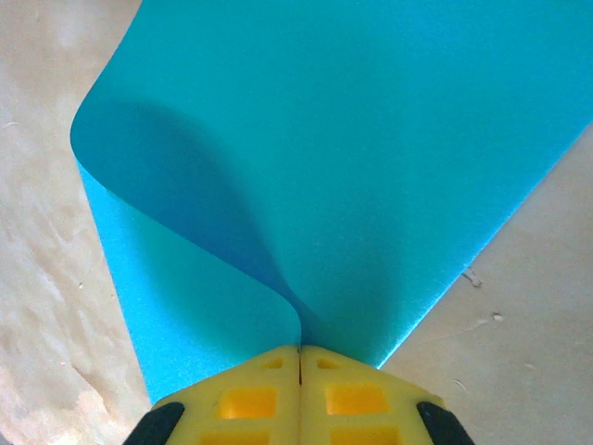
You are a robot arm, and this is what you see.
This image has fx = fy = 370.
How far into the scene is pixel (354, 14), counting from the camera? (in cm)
Roughly 7.1 centimetres.
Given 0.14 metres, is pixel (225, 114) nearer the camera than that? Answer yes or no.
yes
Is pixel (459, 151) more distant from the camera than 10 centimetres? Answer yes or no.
no
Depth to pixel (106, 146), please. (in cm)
Looks like 10.9 centimetres.
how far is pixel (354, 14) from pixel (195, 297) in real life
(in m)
Around 0.079 metres.
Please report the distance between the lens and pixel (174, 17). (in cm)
8.9 centimetres or so.
